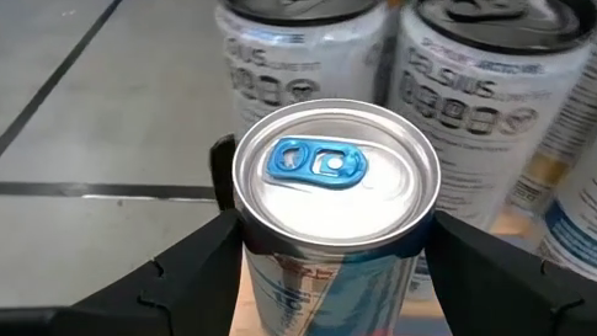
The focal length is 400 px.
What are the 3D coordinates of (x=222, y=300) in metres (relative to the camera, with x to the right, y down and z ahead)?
(-0.016, 0.028, 0.084)

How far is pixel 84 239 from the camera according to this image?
1.292m

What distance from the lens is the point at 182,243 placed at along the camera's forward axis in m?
0.084

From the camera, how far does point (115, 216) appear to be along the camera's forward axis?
1346 mm

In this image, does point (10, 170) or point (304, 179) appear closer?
point (304, 179)

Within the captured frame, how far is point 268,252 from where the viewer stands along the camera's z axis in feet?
0.326

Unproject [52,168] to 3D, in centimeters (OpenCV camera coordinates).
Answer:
(-92.1, 0.0, 147.7)

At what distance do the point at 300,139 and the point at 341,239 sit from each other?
3.3cm

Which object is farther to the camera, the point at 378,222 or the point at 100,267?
the point at 100,267

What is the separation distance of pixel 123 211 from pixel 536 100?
1.421m

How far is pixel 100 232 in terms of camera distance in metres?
1.308

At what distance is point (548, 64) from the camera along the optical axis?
0.356 feet

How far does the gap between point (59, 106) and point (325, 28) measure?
193.4cm

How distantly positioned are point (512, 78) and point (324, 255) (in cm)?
7.2

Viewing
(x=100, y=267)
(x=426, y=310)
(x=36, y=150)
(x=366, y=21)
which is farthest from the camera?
(x=36, y=150)

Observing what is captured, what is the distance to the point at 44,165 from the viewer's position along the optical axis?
1.488 metres

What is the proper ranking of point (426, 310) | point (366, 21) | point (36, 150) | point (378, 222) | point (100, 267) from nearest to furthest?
point (378, 222) < point (366, 21) < point (426, 310) < point (100, 267) < point (36, 150)

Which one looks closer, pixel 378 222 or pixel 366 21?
pixel 378 222

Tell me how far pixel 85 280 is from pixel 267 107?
1286mm

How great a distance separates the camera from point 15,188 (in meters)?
1.433

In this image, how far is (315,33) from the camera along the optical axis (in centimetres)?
11.8

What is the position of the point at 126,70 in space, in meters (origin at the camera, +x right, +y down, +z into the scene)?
(-0.828, -0.467, 1.896)

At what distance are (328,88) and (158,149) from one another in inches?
59.21
